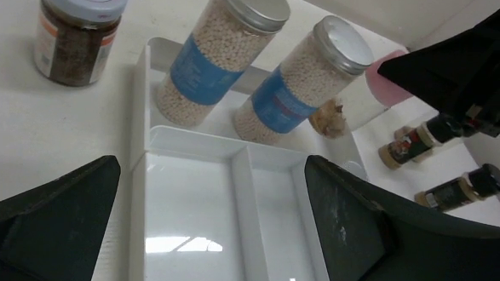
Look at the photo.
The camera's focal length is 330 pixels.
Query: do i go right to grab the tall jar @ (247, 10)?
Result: yes
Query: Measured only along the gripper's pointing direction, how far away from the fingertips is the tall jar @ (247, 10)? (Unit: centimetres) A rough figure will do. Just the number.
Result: 13
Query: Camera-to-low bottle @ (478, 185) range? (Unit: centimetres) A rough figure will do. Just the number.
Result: 42
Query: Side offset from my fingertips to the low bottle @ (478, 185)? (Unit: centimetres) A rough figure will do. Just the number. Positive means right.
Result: 33
